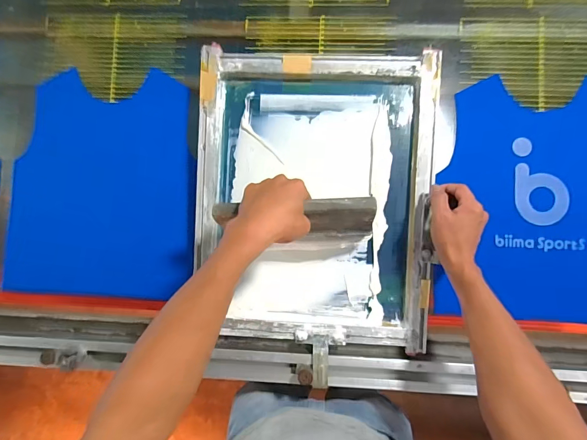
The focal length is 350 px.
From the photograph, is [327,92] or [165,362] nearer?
[165,362]

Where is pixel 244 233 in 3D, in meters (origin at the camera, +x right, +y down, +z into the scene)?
(-0.054, 0.016, 0.386)

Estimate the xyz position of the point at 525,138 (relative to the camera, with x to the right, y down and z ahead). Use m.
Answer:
(0.404, -0.143, 0.606)

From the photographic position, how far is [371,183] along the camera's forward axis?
0.597 m

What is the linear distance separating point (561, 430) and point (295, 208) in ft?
1.141

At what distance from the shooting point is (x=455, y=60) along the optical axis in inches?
24.51

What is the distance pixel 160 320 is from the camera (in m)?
0.362

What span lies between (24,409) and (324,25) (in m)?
1.726

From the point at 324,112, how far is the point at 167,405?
486 mm

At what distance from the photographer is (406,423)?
0.682 m

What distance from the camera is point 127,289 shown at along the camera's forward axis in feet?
2.341

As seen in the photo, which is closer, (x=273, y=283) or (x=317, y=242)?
(x=317, y=242)

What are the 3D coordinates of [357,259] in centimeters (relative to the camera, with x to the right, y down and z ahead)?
(11.3, 7.0, 60.8)

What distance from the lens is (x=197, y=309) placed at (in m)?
0.362

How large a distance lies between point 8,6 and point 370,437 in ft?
3.356

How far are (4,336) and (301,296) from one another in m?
0.548

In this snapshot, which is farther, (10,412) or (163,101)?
(10,412)

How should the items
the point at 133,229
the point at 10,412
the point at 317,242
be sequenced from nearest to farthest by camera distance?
the point at 317,242 < the point at 133,229 < the point at 10,412

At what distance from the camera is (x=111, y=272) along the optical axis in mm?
709

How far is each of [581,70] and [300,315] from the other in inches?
25.32

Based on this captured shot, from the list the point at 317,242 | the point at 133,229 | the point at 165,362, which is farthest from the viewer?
the point at 133,229

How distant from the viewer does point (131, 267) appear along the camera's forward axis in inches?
28.10

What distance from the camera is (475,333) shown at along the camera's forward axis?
43.0 centimetres
